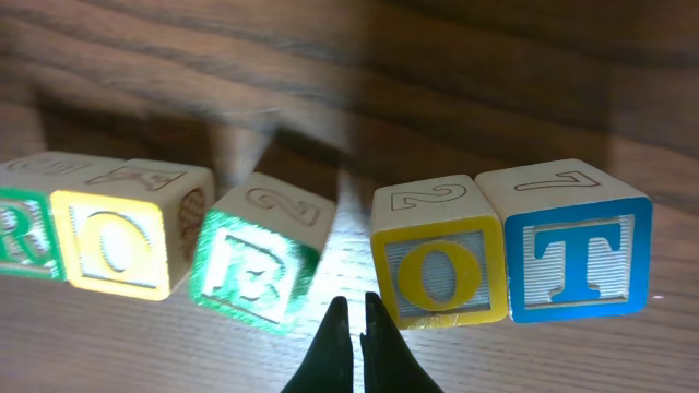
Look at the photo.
Which of the yellow-faced block near 438,251 or the green-lettered cube near 265,229 would come nearer the other if slid rightward in the camera's view?
A: the yellow-faced block
B: the green-lettered cube
B: the green-lettered cube

If the green-lettered cube near 265,229 is tapped gently on its left side as the camera sees it, so it shifts a bit, are the yellow-faced block near 438,251 and the green-lettered cube near 265,229 closer together or further apart afterwards?
A: further apart
B: closer together
B: closer together

